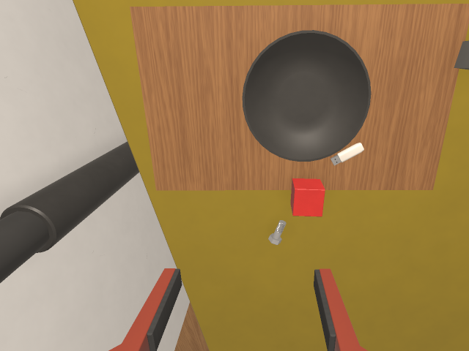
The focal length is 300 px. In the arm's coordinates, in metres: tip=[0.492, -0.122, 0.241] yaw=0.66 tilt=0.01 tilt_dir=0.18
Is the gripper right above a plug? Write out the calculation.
Plug: at (347, 153)
Going straight down, the gripper lands at: (259, 137)
Gap right in the picture ≈ 0.131 m
Gap up in the picture ≈ -0.024 m
Picture right, in the arm's axes = (cos(yaw), sin(yaw)) = (cos(0.66), sin(0.66)) = (0.790, 0.613)
Picture up, in the arm's axes = (-sin(yaw), cos(yaw)) = (-0.613, 0.790)
Move = gap right × picture right + gap up × picture up = 0.131 × (0.790, 0.613) + (-0.024) × (-0.613, 0.790) = (0.118, 0.061) m
New position = tip + move = (0.492, -0.122) + (0.118, 0.061) = (0.610, -0.061) m
Distance to move = √(0.118² + 0.061²) = 0.133 m
Lined up (within 0.02 m)? 0.133 ≥ 0.02, so no
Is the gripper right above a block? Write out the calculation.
Block: at (307, 197)
Going straight down, the gripper lands at: (259, 137)
Gap right in the picture ≈ 0.070 m
Gap up in the picture ≈ -0.080 m
Picture right, in the arm's axes = (cos(yaw), sin(yaw)) = (cos(0.66), sin(0.66)) = (0.790, 0.613)
Picture up, in the arm's axes = (-sin(yaw), cos(yaw)) = (-0.613, 0.790)
Move = gap right × picture right + gap up × picture up = 0.070 × (0.790, 0.613) + (-0.080) × (-0.613, 0.790) = (0.104, -0.020) m
New position = tip + move = (0.492, -0.122) + (0.104, -0.020) = (0.596, -0.142) m
Distance to move = √(0.104² + (-0.020)²) = 0.106 m
Lined up (within 0.02 m)? 0.106 ≥ 0.02, so no
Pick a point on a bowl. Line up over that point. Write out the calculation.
Bowl: at (306, 96)
Going straight down, the gripper lands at: (259, 137)
Gap right in the picture ≈ 0.067 m
Gap up in the picture ≈ 0.059 m
Picture right, in the arm's axes = (cos(yaw), sin(yaw)) = (cos(0.66), sin(0.66)) = (0.790, 0.613)
Picture up, in the arm's axes = (-sin(yaw), cos(yaw)) = (-0.613, 0.790)
Move = gap right × picture right + gap up × picture up = 0.067 × (0.790, 0.613) + 0.059 × (-0.613, 0.790) = (0.017, 0.088) m
New position = tip + move = (0.492, -0.122) + (0.017, 0.088) = (0.509, -0.034) m
Distance to move = √(0.017² + 0.088²) = 0.090 m
Lined up already (within 0.02 m)? 0.090 ≥ 0.02, so no
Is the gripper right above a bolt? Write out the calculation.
Bolt: at (277, 233)
Going straight down, the gripper lands at: (259, 137)
Gap right in the picture ≈ 0.028 m
Gap up in the picture ≈ -0.157 m
Picture right, in the arm's axes = (cos(yaw), sin(yaw)) = (cos(0.66), sin(0.66)) = (0.790, 0.613)
Picture up, in the arm's axes = (-sin(yaw), cos(yaw)) = (-0.613, 0.790)
Move = gap right × picture right + gap up × picture up = 0.028 × (0.790, 0.613) + (-0.157) × (-0.613, 0.790) = (0.118, -0.107) m
New position = tip + move = (0.492, -0.122) + (0.118, -0.107) = (0.610, -0.229) m
Distance to move = √(0.118² + (-0.107)²) = 0.159 m
Lined up (within 0.02 m)? 0.159 ≥ 0.02, so no
